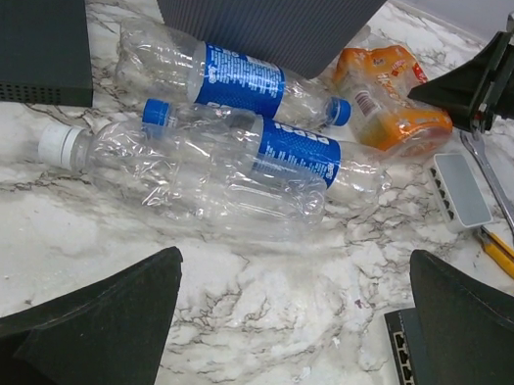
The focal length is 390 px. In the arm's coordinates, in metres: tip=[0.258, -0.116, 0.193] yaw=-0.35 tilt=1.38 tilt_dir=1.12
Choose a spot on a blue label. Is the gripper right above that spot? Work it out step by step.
Blue label: pixel (238, 81)
Where the gripper would land: (190, 332)
Error right in the image: about 0.001 m
Error up in the image: about 0.208 m
Image right, in the arm's axes = (cos(yaw), sin(yaw)) = (cos(-0.35), sin(-0.35)) = (0.939, -0.343)
Image up, in the arm's axes = (-sin(yaw), cos(yaw)) = (0.343, 0.939)
Move = error right * image right + error up * image up = 0.001 * (0.939, -0.343) + 0.208 * (0.343, 0.939) = (0.072, 0.195) m
New position = tip + move = (0.258, -0.116) + (0.072, 0.195) = (0.330, 0.079) m
Distance to move = sqrt(0.072^2 + 0.195^2) = 0.208 m
Lined up (within 0.02 m)? 0.208 >= 0.02, so no
